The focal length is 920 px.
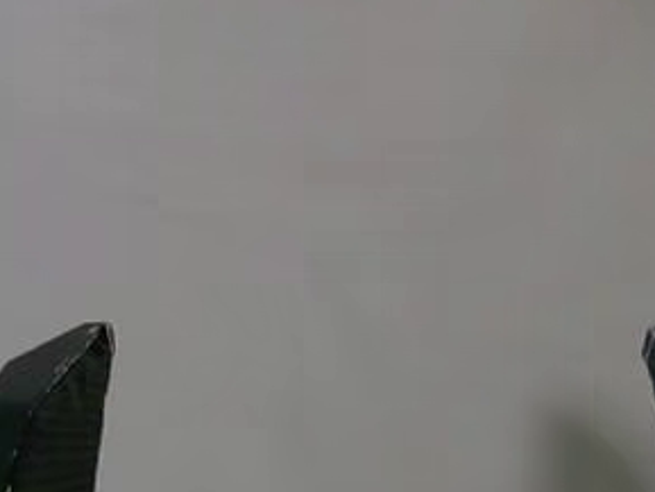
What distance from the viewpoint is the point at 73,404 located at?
0.095 m

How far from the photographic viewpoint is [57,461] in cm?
8.8

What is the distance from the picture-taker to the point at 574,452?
0.480 ft

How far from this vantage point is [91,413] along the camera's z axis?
10.2cm
